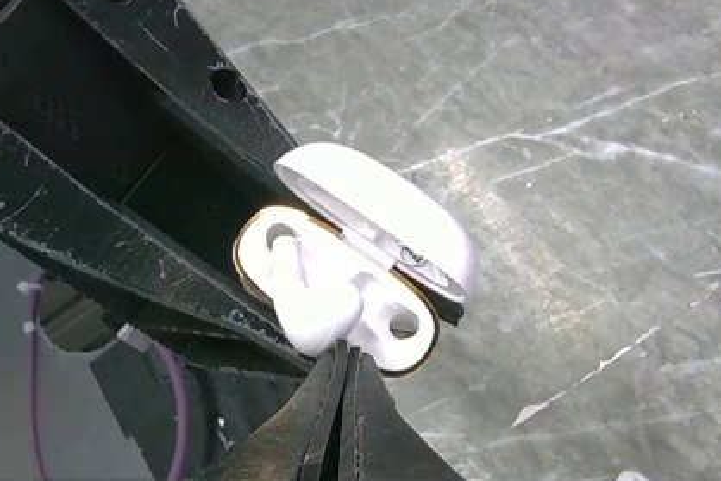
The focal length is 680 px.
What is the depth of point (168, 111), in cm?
17.1
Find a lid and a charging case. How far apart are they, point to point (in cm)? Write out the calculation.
Lid: pixel (337, 180), depth ≈ 14.8 cm
Charging case: pixel (376, 235), depth ≈ 15.6 cm
Gap across the image ≈ 1.4 cm
Depth gap = 15.6 - 14.8 = 0.8 cm
Straight-line distance = sqrt(gap across the image^2 + depth gap^2) = sqrt(1.4^2 + 0.8^2) = 1.6 cm
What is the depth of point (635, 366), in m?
0.416
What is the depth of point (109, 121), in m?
0.176
